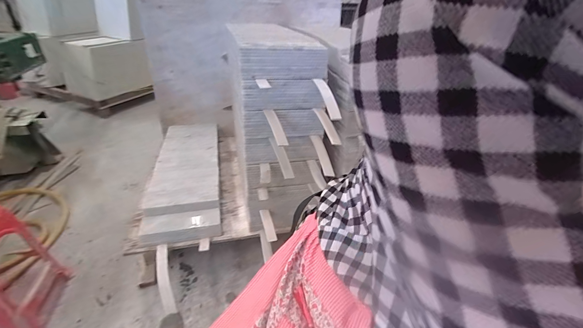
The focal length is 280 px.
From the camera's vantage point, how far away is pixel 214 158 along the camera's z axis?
1.498 metres

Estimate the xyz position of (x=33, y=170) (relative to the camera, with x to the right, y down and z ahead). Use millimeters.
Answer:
(-1676, 39, 1804)

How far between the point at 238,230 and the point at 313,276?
3.064ft

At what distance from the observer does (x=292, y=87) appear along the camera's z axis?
98.6 cm

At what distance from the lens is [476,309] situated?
3.35 inches

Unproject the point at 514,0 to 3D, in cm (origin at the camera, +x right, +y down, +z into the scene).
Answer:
(5.2, -3.8, 6.4)

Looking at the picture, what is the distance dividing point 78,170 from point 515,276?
2394mm

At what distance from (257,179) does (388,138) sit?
101.2 cm

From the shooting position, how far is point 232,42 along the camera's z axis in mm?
1730

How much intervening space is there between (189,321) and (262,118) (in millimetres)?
850

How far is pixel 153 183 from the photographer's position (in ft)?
4.197

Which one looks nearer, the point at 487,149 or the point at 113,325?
the point at 487,149

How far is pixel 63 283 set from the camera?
1.205 m

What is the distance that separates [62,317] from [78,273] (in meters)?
0.193

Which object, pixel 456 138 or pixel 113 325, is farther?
pixel 113 325

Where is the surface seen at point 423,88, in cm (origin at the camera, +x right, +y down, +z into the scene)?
(3.7, -2.1, 7.9)

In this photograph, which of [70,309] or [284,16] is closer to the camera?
[70,309]

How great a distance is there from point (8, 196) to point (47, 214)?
236mm

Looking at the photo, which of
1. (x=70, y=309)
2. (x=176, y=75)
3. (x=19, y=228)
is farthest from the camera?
(x=176, y=75)

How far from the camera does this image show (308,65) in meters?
0.969

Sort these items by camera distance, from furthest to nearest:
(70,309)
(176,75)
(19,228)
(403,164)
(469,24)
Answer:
(176,75), (70,309), (19,228), (403,164), (469,24)

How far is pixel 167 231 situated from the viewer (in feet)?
3.562

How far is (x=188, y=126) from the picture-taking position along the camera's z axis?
1.823m
